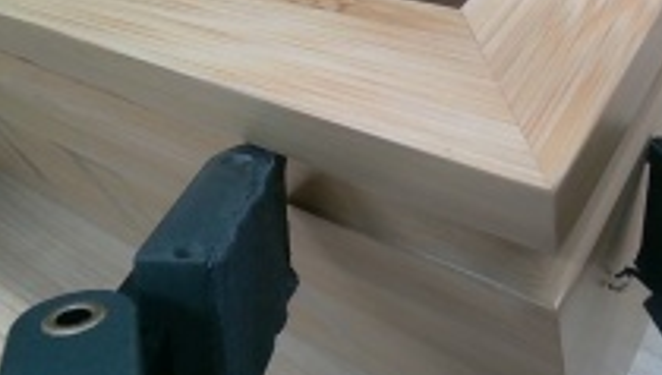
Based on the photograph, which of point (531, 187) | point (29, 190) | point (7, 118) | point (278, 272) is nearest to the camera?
point (531, 187)

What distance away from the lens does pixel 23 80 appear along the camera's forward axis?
153mm

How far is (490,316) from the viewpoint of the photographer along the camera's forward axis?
8.6 cm

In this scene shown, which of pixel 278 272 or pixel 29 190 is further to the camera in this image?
pixel 29 190

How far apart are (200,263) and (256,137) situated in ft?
0.090

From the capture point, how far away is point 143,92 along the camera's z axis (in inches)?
3.96

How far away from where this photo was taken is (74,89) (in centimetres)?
13.1

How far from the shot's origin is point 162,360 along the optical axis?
0.068 meters

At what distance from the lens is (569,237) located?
0.075m

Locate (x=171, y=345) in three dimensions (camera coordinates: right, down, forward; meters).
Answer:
(-0.015, 0.015, 0.069)

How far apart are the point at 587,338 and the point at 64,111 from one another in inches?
4.53

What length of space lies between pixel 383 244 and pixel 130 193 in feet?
0.320

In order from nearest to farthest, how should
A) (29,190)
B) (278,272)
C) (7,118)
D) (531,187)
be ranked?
(531,187)
(278,272)
(7,118)
(29,190)

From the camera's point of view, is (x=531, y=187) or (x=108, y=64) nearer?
(x=531, y=187)

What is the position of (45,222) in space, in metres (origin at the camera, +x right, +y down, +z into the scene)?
(-0.091, 0.011, 0.234)

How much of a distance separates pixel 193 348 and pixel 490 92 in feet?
0.129

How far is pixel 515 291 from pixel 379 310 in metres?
0.038

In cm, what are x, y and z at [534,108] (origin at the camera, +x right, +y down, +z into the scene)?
(2.1, -0.8, 6.9)

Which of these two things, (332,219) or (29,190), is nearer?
(332,219)

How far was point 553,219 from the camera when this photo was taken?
64 mm

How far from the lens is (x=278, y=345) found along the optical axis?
0.585ft

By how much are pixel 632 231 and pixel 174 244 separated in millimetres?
61

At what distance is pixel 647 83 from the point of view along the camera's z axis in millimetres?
77
